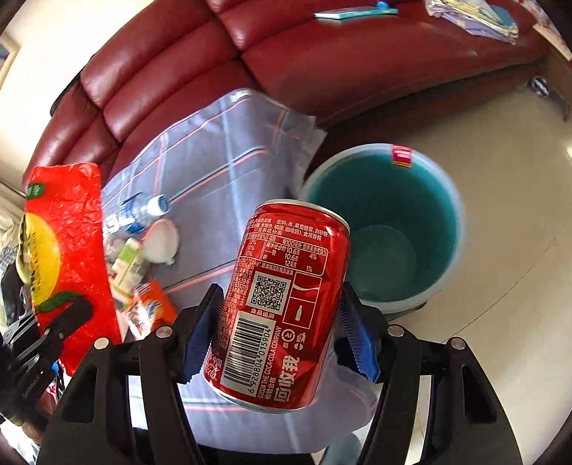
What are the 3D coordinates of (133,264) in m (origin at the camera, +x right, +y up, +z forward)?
(-0.216, -0.046, 0.268)

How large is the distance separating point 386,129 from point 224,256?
611 mm

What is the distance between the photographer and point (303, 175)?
0.52 metres

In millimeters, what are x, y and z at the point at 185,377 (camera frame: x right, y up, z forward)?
(-36, -52, 64)

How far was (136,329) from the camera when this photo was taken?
228 mm

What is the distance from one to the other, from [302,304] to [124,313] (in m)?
0.28

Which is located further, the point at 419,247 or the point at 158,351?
the point at 419,247

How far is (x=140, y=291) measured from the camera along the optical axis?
247 millimetres

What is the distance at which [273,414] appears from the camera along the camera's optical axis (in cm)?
17.7

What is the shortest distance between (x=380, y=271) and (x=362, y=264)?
4.6 centimetres

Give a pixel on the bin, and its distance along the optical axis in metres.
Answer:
(387, 228), 0.502 metres

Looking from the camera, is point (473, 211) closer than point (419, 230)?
No

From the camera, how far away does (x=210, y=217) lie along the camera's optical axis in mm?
298

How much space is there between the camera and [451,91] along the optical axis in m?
0.49

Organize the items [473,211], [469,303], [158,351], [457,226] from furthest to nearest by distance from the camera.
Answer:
[473,211] → [469,303] → [457,226] → [158,351]

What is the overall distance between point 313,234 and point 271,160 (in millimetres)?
243

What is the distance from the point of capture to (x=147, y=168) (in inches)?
17.32

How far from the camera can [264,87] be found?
50.2 cm

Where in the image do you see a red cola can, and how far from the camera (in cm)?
[283, 306], 8.9 cm
